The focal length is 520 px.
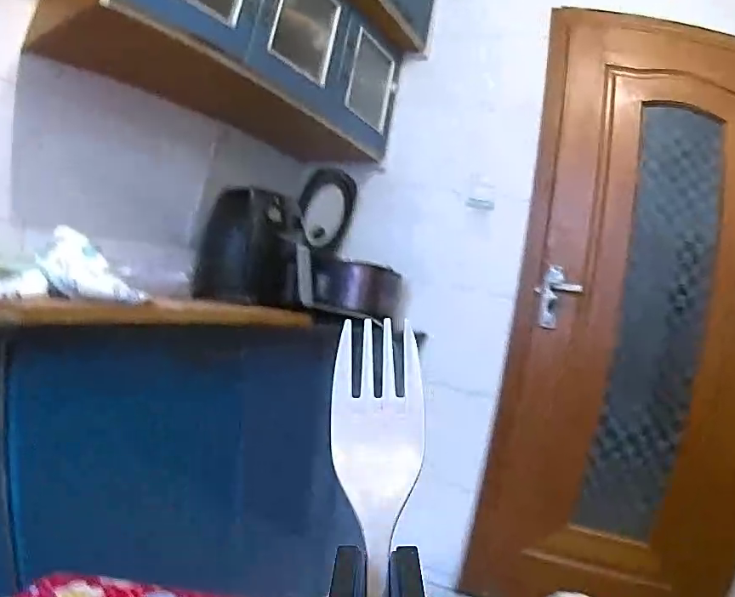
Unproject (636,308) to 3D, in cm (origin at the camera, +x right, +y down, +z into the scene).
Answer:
(73.8, -0.5, 132.3)

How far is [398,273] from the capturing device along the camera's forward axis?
151.9 centimetres

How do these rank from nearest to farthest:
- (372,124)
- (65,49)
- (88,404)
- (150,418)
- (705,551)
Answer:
(88,404)
(150,418)
(65,49)
(705,551)
(372,124)

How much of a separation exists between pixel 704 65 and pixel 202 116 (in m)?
1.477

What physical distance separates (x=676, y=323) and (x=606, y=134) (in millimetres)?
580

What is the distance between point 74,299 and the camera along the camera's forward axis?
1.935 feet

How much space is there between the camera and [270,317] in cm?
89.7

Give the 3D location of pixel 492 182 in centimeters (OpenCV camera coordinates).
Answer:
(36.9, -36.4, 154.6)

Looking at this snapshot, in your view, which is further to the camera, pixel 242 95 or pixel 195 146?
pixel 195 146

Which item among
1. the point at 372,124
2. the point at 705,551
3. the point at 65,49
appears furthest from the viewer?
the point at 372,124

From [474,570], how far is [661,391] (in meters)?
0.783

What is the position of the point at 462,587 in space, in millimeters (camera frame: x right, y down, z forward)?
(299, 888, 1438)

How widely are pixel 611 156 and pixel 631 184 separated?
103 millimetres

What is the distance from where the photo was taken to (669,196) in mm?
1309

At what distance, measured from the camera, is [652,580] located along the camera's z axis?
3.941ft

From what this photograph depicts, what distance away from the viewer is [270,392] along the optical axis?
38.07 inches

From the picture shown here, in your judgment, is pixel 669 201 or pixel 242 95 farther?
pixel 669 201

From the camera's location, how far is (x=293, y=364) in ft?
3.373

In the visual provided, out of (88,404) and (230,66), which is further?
(230,66)

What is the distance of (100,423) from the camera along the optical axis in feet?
2.022

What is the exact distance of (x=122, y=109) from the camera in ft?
3.679

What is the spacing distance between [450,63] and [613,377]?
1122mm

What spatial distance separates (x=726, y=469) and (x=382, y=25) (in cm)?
164.5
